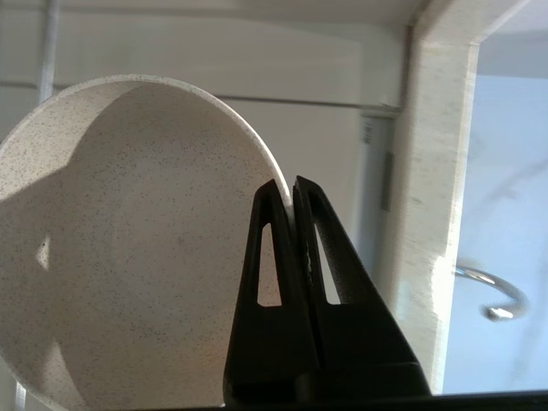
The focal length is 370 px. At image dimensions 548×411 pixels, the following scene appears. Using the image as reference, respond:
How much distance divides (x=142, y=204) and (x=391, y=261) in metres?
0.19

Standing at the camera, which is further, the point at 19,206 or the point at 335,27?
the point at 335,27

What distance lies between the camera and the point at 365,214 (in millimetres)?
322

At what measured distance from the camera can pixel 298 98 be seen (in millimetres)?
297

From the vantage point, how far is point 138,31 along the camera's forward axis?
30.3 cm

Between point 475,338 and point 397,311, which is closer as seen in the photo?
point 397,311

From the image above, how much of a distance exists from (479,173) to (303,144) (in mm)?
542

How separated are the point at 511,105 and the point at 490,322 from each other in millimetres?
406

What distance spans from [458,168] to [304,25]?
0.16 m

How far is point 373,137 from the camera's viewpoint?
0.32 m

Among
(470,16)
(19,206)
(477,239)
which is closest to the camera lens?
(19,206)

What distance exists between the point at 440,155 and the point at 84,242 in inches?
9.31

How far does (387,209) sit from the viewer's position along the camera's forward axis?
1.019 feet

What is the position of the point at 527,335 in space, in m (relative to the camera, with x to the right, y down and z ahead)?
(0.470, 0.241, 0.694)

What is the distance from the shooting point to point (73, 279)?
180 mm

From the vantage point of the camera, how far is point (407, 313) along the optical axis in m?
0.27

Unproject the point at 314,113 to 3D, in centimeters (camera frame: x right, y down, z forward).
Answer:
(3.2, -7.3, 29.8)

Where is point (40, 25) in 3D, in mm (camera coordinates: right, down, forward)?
(-198, -152, 309)

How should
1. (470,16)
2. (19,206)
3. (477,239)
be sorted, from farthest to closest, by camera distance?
(477,239), (470,16), (19,206)

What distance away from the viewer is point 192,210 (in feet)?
0.60

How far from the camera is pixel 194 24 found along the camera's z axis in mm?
299

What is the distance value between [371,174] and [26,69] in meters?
0.31

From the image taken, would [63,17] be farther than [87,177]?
Yes
